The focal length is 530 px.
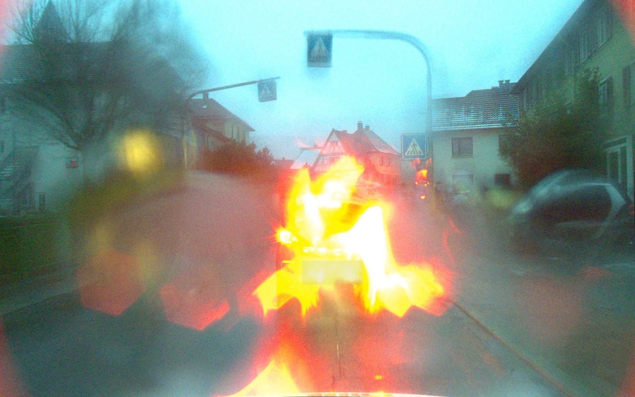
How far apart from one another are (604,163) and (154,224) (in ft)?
47.9

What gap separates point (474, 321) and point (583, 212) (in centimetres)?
679

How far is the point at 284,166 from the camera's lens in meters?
39.6

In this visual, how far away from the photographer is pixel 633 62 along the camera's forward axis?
16.6m

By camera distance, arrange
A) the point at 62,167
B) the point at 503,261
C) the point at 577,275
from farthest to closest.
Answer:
1. the point at 62,167
2. the point at 503,261
3. the point at 577,275

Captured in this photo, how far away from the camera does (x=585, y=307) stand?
6837 millimetres

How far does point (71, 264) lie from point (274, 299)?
5504 mm

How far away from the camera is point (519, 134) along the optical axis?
1989cm

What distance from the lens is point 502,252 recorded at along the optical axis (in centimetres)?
1235

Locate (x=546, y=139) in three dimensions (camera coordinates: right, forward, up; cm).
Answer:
(754, 1796, 179)

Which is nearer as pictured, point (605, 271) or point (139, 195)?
point (605, 271)

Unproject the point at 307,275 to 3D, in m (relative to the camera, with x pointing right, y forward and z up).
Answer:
(-0.20, 7.15, -1.02)

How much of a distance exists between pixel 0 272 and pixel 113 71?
10.8 meters

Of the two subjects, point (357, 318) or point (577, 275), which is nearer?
point (357, 318)

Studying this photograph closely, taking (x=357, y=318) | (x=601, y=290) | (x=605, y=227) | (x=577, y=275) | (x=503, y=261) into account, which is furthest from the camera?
(x=605, y=227)

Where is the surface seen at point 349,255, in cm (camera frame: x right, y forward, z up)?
(37, 720, -78)

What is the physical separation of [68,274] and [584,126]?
15589mm

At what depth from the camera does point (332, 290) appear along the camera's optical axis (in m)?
7.10

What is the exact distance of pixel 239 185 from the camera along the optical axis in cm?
3339

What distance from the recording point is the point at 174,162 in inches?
1001

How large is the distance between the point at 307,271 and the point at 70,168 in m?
25.8

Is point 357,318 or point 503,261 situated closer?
point 357,318

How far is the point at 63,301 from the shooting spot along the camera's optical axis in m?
9.89
